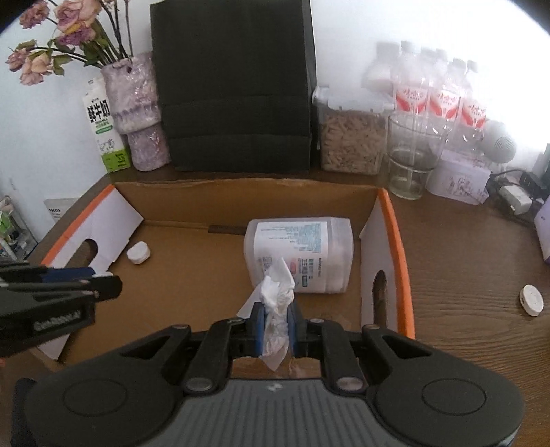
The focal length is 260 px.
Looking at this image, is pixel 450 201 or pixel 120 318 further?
pixel 450 201

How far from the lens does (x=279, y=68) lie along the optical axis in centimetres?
28.2

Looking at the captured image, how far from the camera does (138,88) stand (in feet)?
1.106

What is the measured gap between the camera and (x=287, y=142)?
361 millimetres

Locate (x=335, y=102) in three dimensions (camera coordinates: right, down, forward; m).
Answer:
(0.081, -0.197, 0.299)

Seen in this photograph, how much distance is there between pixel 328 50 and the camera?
0.331 metres

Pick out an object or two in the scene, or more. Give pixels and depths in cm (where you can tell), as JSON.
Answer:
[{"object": "white round disc", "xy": [531, 300]}, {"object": "open cardboard box", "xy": [247, 187], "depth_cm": 25.3}, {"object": "crumpled white tissue", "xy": [277, 298], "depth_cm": 12.4}, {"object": "glass", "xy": [410, 162]}, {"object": "small white lid", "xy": [138, 253], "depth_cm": 27.1}, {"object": "white plastic bottle", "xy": [299, 255], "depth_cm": 19.2}]

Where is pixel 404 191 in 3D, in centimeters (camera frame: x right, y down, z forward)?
(18.7, -8.2, 33.1)

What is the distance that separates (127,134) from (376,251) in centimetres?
49.9

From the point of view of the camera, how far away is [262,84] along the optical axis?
1.007 ft

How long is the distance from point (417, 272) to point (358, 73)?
0.347 metres

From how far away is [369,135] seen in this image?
32.9 centimetres

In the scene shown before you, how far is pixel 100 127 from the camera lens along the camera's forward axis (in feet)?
1.367

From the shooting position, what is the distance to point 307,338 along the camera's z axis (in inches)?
3.57

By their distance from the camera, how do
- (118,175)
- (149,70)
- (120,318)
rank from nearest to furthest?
1. (120,318)
2. (149,70)
3. (118,175)

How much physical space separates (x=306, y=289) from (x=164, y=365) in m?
0.165

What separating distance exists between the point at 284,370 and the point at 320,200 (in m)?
0.159

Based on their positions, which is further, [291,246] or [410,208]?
[410,208]
